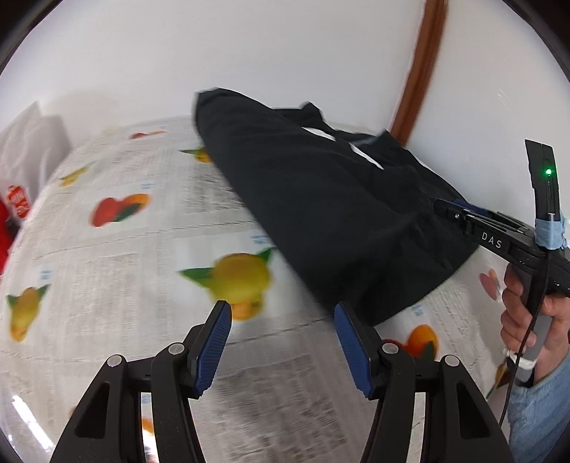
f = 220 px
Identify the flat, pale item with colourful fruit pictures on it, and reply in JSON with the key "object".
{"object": "tablecloth"}
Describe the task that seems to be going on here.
Someone seems to be folding or spreading out a black garment on a table using hand-held grippers.
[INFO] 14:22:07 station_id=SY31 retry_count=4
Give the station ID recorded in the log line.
SY31
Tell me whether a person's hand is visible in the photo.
Yes, a hand is visible at the right side, holding a device.
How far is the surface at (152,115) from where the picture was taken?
Approx. 39.9 cm
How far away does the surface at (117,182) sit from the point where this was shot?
Approx. 23.0 cm
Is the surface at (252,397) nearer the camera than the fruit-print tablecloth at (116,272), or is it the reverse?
The surface at (252,397)
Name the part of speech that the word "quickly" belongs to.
Adverb
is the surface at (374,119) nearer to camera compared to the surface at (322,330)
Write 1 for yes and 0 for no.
0
